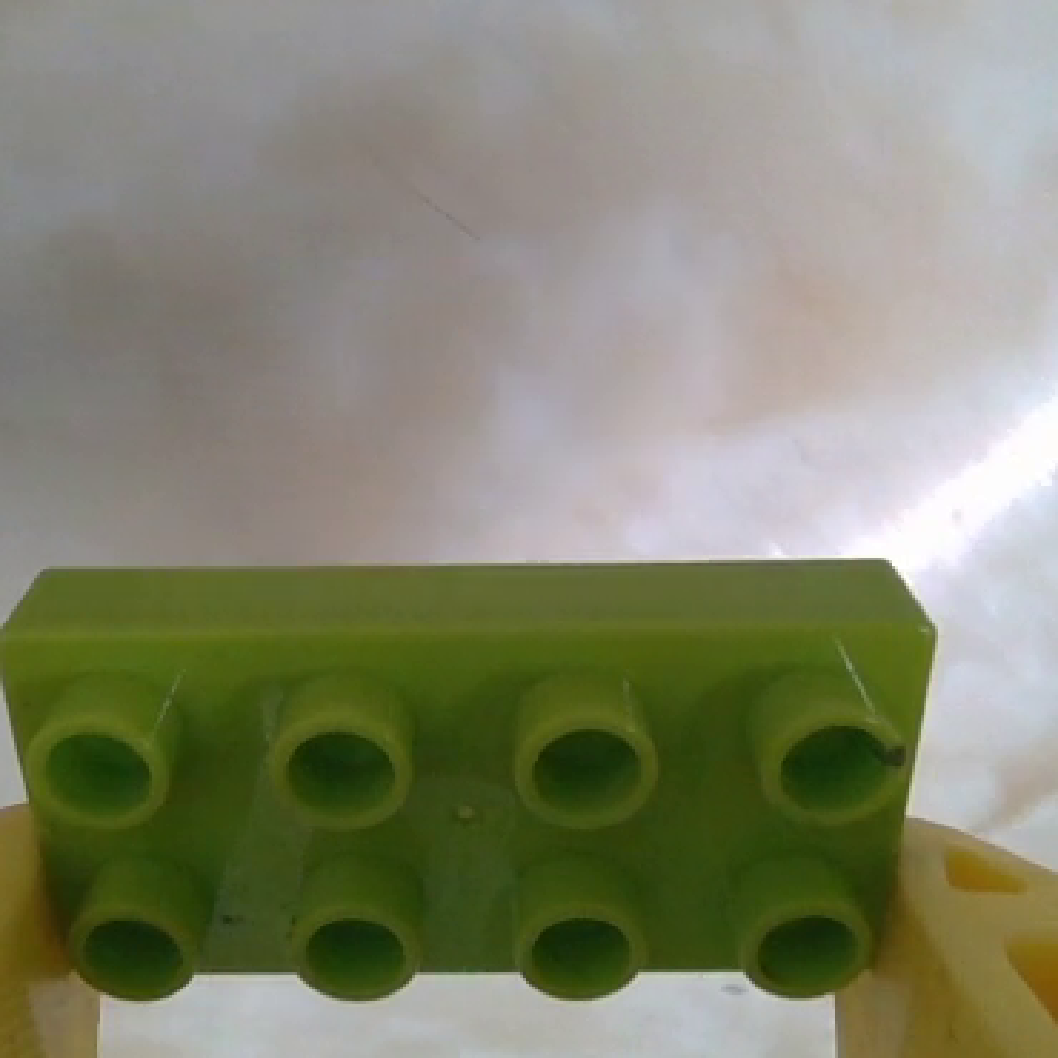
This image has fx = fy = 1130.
A ruler laid along the lime green lego located at (356, 779) would read about 2.3 inches.
The physical width of the lime green lego located at (356, 779) comes out to 1.2 inches.
